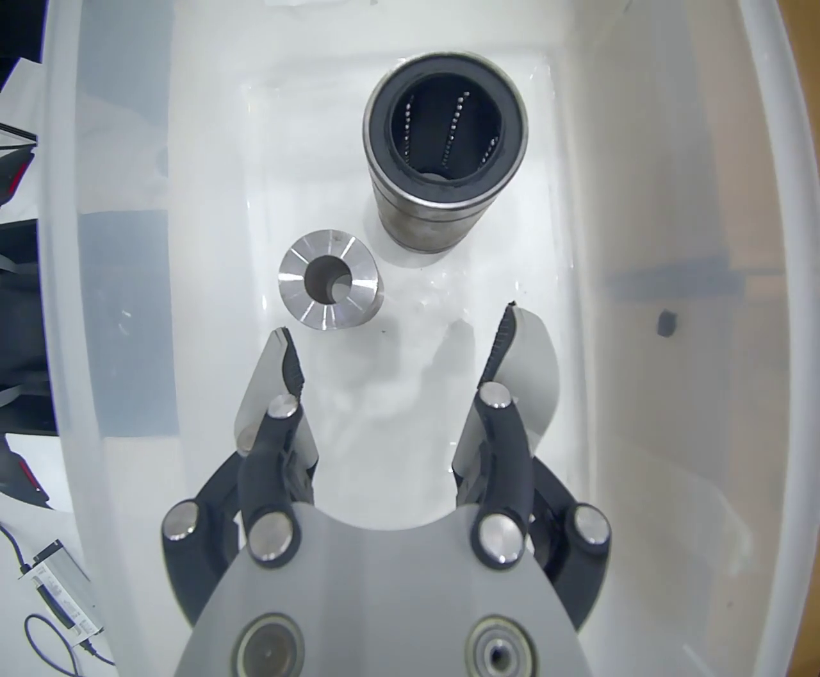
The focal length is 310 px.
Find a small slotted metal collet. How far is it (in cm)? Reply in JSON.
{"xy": [328, 280], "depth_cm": 12.1}
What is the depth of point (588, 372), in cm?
15.8
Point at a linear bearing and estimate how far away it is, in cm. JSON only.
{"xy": [446, 193], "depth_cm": 9.3}
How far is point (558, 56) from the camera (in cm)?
15.1
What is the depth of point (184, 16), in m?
0.15
